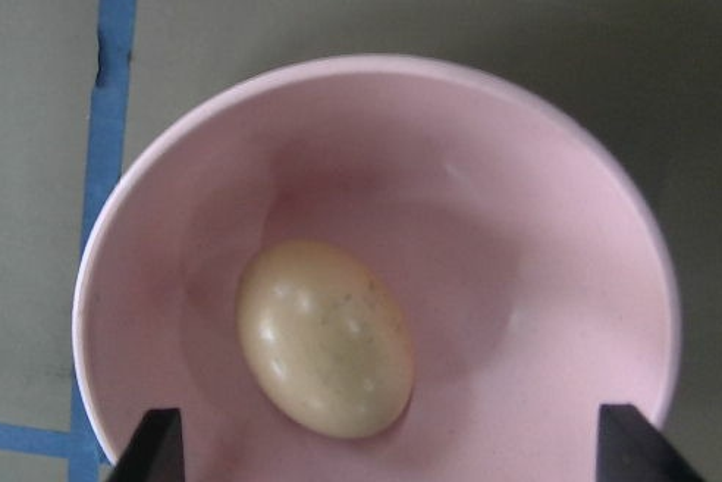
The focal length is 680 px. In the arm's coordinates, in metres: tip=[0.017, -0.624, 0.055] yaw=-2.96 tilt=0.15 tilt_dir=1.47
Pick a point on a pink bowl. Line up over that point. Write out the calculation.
Pink bowl: at (512, 241)
Going straight down, the gripper lands at: (382, 381)
Gap right in the image ≈ 0.036 m
Gap up in the image ≈ 0.033 m
Image right, in the arm's axes = (cos(yaw), sin(yaw)) = (cos(-2.96), sin(-2.96)) = (-0.984, -0.181)
Image up, in the arm's axes = (-sin(yaw), cos(yaw)) = (0.181, -0.984)
Move = gap right × image right + gap up × image up = 0.036 × (-0.984, -0.181) + 0.033 × (0.181, -0.984) = (-0.029, -0.039) m
New position = tip + move = (0.017, -0.624) + (-0.029, -0.039) = (-0.012, -0.663) m
Distance to move = √((-0.029)² + (-0.039)²) = 0.049 m
Already lined up (within 0.02 m)? 0.049 ≥ 0.02, so no
